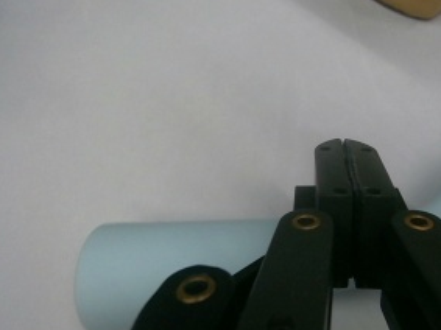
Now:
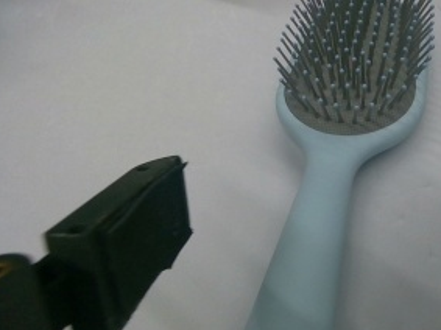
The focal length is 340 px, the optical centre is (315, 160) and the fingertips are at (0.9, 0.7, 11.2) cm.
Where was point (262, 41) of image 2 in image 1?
[415, 133]
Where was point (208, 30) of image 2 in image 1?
[330, 87]
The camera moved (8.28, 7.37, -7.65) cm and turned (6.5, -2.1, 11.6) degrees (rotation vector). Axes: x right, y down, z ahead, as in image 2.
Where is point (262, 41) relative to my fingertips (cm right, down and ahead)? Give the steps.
Match in image 1: (415, 133)
Lens distortion: small
Corrected for the turn = (415, 133) rotated by (-6.5, 2.1, -11.6) degrees = (424, 150)
Parallax in x = 424 - 262 = 162 px
Pixels from centre = 424 - 315 = 109 px
Depth = (focal length × move right - pixels from centre × move ahead) / parallax = (340 × 8.28 - 109 × (-7.65)) / 162 = (2815.2 - (-833.85)) / 162 = 3649.05 / 162 = 22.5 cm
Right of the camera = (x - centre x) × depth / focal length = (262 - 315) × 22.5 / 340 = -3.5 cm
Down from the camera = (y - centre y) × depth / focal length = (41 - 160) × 22.5 / 340 = -7.9 cm
Offset = (right, down, depth) - fingertips = (-3.5, -7.9, 22.5) - (0.9, 0.7, 11.2) = (-4.4, -8.6, 11.3) cm
Would the fingertips close on that exact spot? no
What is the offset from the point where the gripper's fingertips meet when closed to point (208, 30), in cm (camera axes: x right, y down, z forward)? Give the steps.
Match in image 1: (330, 87)
Lens distortion: small
Corrected for the turn = (330, 87) rotated by (-6.5, 2.1, -11.6) degrees = (331, 123)
Parallax in x = 331 - 208 = 123 px
Pixels from centre = 331 - 315 = 16 px
Depth = (focal length × move right - pixels from centre × move ahead) / parallax = (340 × 8.28 - 16 × (-7.65)) / 123 = (2815.2 - (-122.4)) / 123 = 2937.6 / 123 = 23.9 cm
Right of the camera = (x - centre x) × depth / focal length = (208 - 315) × 23.9 / 340 = -7.5 cm
Down from the camera = (y - centre y) × depth / focal length = (30 - 160) × 23.9 / 340 = -9.1 cm
Offset = (right, down, depth) - fingertips = (-7.5, -9.1, 23.9) - (0.9, 0.7, 11.2) = (-8.4, -9.8, 12.7) cm
Would the fingertips close on that exact spot? no
